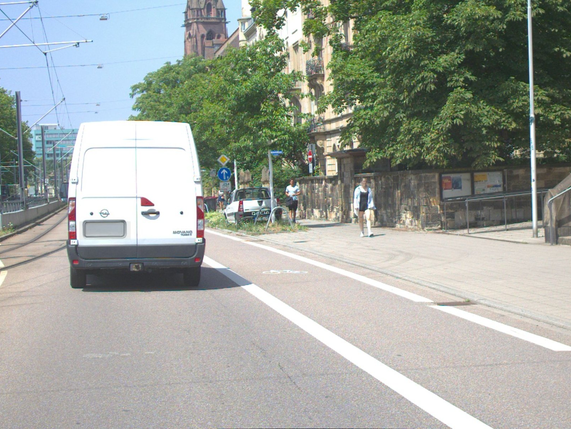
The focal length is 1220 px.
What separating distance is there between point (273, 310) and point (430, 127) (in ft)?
64.4

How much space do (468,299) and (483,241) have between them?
10.8 meters

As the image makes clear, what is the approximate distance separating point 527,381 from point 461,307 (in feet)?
18.5

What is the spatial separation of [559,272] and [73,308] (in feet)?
24.6

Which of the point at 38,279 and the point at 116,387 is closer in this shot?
the point at 116,387

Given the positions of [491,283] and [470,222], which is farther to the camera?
[470,222]

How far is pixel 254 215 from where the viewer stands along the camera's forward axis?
43.1 metres

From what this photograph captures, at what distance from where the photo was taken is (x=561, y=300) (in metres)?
15.0

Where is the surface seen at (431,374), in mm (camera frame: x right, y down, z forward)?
(1174, 1274, 9825)

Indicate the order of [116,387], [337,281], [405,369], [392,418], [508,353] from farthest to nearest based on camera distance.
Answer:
1. [337,281]
2. [508,353]
3. [405,369]
4. [116,387]
5. [392,418]

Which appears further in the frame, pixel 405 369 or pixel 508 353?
pixel 508 353

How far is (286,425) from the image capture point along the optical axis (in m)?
7.84

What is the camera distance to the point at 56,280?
18.9 meters

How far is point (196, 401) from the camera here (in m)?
8.80

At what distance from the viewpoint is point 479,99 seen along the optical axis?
3220 cm

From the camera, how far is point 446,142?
1303 inches

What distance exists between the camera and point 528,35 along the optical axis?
3337cm

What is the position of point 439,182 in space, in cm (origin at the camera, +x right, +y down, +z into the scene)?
(433, -88, 3422)

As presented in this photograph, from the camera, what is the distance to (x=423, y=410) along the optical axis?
8.29 m

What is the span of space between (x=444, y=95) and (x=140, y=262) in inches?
699

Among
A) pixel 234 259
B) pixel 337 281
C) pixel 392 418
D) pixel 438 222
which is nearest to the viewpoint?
pixel 392 418

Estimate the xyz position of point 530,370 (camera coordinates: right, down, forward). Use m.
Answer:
(1.99, 1.26, 9.90)

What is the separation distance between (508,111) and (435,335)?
21.2 metres
